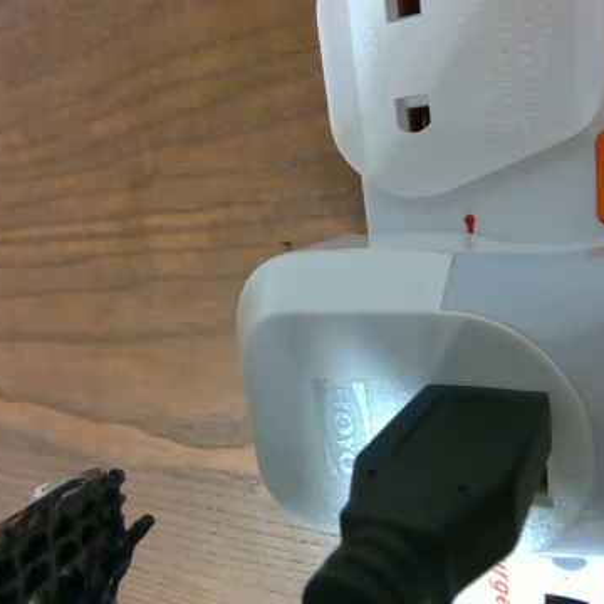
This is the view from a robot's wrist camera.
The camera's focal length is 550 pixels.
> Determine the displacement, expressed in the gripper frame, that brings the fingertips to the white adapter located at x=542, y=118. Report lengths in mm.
right 27 / up 61 / forward 20
